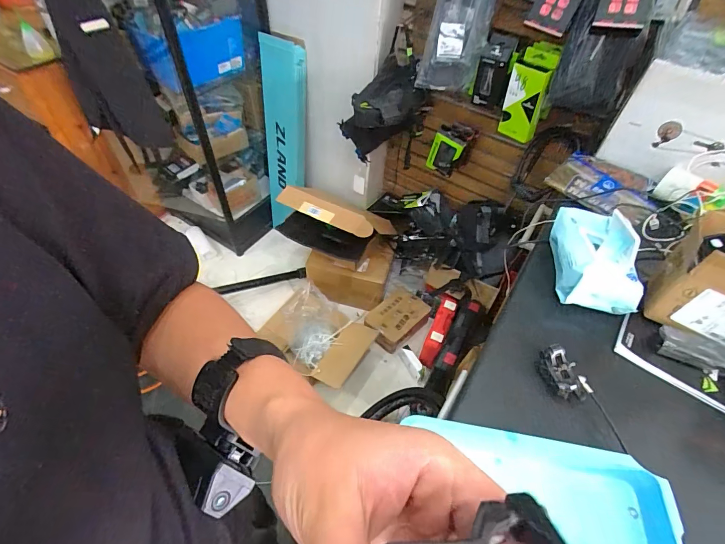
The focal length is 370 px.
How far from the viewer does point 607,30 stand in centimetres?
86.5

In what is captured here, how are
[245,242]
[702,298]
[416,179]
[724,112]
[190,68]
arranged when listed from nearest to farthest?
[702,298] → [724,112] → [190,68] → [416,179] → [245,242]

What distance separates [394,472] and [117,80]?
164.7cm

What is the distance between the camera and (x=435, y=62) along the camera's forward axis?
109.3cm

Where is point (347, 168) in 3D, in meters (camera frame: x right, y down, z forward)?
(-0.059, -0.414, 1.497)

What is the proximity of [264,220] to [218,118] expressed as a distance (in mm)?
467

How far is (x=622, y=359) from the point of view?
0.60 meters

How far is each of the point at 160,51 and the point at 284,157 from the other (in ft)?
1.86

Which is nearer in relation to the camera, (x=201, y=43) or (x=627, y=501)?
(x=627, y=501)

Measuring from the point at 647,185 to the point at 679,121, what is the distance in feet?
0.45

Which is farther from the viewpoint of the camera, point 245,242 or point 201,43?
point 245,242

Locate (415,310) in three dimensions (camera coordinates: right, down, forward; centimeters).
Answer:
(22.1, 16.3, 156.5)

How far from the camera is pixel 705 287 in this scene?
55.3 cm

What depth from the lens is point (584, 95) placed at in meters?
1.00

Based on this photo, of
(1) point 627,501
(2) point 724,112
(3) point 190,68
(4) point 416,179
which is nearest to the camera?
(1) point 627,501

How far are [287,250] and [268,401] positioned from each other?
1.58m

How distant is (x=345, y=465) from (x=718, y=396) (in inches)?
26.43

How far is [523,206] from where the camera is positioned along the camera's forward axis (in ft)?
4.36

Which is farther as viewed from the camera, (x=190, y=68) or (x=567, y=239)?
(x=190, y=68)

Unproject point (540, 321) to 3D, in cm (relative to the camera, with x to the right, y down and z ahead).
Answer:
(30.6, 8.5, 64.3)

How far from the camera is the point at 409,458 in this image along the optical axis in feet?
0.50

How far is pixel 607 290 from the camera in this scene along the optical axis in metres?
0.61

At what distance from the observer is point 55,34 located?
1222 millimetres
